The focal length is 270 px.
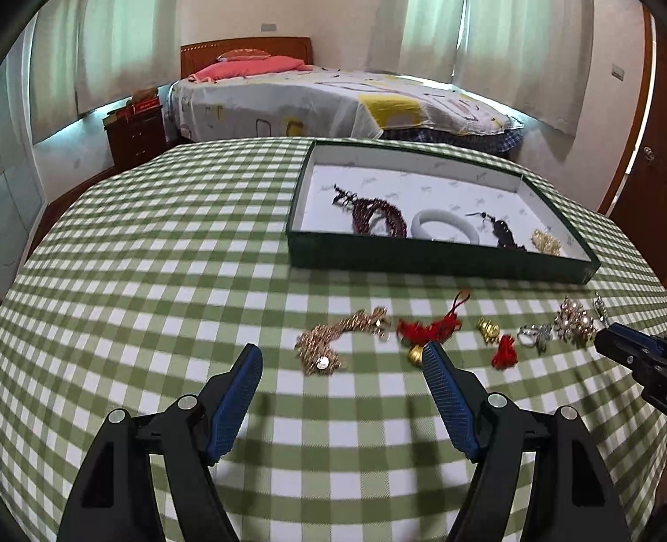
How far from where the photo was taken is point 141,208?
273mm

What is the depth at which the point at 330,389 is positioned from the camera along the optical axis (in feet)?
0.46

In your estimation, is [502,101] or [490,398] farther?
[502,101]

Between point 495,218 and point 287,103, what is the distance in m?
0.66

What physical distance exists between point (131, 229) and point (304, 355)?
0.817 ft

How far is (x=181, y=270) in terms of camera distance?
20.0 cm

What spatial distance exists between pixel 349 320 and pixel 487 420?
0.12m

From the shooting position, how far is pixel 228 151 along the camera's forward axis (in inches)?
15.52

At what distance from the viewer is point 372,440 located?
0.12 meters

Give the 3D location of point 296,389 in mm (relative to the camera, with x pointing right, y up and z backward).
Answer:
(-21, -66, -139)

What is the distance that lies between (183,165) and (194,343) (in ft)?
1.10

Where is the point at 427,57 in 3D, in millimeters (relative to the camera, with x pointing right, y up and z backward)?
(639, 1513, -1369)

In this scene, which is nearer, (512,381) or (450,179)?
(512,381)

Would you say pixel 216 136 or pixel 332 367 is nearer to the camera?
pixel 332 367

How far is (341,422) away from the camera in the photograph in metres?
0.13

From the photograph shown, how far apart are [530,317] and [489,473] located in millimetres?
189

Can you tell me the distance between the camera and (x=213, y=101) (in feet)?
3.33

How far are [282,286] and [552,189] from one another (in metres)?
0.68

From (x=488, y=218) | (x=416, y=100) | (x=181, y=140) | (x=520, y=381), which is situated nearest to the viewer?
(x=520, y=381)

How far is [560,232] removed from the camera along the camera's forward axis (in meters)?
0.26

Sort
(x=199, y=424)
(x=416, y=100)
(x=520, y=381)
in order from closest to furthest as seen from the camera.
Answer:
(x=199, y=424), (x=520, y=381), (x=416, y=100)

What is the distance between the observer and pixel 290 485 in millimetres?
100

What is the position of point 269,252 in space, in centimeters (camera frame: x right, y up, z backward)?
(-5.3, 1.5, -21.9)
